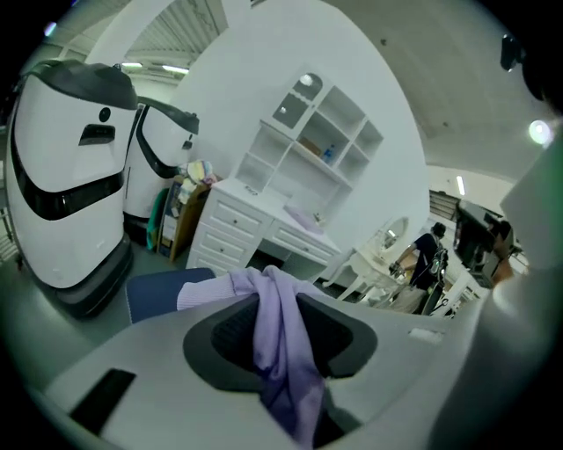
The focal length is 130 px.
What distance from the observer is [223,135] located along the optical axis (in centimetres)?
113.7

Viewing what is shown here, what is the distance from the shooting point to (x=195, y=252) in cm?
85.6

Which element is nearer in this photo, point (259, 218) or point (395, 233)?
point (259, 218)

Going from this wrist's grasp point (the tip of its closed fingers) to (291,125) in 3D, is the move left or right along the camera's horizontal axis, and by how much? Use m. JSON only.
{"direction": "right", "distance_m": 0.069}

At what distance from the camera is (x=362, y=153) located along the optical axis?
1.05 metres

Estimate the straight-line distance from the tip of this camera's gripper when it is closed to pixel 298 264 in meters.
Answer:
1.34

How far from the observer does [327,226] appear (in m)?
1.33

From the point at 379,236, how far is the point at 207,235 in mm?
2043

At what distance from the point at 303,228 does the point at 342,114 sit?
126.0 centimetres

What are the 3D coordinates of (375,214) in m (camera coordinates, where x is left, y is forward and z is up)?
(-1.262, 1.580, 0.159)

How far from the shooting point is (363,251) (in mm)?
1670

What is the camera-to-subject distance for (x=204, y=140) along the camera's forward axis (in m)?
1.13

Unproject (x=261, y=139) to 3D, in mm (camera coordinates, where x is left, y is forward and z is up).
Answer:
(192, 1138, 842)

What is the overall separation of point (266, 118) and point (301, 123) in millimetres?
273

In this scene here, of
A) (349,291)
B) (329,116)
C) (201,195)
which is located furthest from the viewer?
(349,291)

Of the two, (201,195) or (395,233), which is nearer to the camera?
(201,195)

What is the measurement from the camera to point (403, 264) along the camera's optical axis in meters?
1.51

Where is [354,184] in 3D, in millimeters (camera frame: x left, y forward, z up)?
(-719, 1179, 419)

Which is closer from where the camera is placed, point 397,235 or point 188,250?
point 188,250

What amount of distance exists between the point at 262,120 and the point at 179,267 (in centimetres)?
134.7

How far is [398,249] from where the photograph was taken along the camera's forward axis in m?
1.49

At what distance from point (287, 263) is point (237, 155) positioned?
52.87 inches

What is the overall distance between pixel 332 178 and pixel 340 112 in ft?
2.37

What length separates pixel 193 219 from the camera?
0.97m

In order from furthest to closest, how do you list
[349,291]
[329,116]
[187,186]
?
1. [349,291]
2. [329,116]
3. [187,186]

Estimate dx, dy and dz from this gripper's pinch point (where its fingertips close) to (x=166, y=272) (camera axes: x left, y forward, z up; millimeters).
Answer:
(526, 362, -156)

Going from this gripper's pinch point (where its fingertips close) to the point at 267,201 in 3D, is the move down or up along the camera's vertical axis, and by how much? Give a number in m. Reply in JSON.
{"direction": "up", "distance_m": 0.251}
